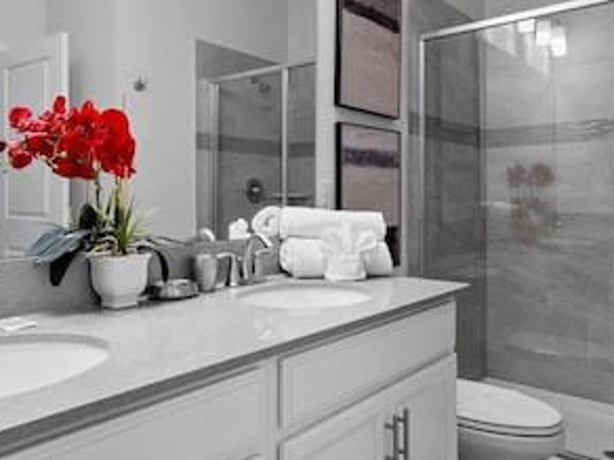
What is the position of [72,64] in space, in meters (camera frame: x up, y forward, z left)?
(0.37, 1.18, 0.52)

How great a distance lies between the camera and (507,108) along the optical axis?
9.20 feet

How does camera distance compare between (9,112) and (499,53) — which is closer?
(9,112)

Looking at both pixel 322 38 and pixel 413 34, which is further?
pixel 413 34

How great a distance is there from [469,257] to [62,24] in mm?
2213

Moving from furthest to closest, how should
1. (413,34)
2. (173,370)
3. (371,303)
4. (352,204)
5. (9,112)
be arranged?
1. (413,34)
2. (352,204)
3. (371,303)
4. (9,112)
5. (173,370)

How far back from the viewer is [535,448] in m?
1.79

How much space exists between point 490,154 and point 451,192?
1.00 ft

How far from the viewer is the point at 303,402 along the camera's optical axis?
108 cm

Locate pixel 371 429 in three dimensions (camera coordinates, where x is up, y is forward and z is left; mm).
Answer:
(-436, 1288, -133)

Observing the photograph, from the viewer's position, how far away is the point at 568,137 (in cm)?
261

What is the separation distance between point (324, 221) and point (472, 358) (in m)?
1.44

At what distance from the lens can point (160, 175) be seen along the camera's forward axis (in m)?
1.44

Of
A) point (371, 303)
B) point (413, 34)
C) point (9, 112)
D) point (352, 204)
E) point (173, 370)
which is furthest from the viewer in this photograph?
point (413, 34)

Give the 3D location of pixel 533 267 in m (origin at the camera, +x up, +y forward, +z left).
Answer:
(-0.17, 2.79, -1.05)

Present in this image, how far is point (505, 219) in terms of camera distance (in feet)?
9.32

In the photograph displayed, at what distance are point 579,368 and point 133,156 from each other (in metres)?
2.30

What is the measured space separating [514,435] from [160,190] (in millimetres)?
1274

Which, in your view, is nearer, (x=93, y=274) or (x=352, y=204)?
(x=93, y=274)

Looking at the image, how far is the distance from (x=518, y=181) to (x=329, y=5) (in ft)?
4.37

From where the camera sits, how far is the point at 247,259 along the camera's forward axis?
5.42ft

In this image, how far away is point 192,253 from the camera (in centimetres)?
154

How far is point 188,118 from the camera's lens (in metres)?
1.48
